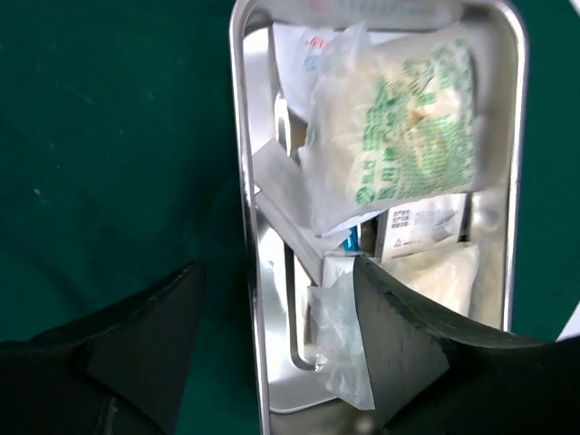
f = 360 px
Operator: If the robot exchanged the positions of the small printed sachet near [421, 227] and the steel instrument near [294, 313], would the steel instrument near [294, 313] appear on the left or right of the small printed sachet near [421, 227]?
Robot: Right
Operator: If the small printed sachet near [421, 227] were knocked directly away from the steel instrument near [294, 313], would it slide toward the right or left edge of the picture?
Robot: Right
Operator: If the photo were a map with north at the top, would the steel instrument near [294, 313] be south of the small printed sachet near [421, 227]?
Robot: Yes
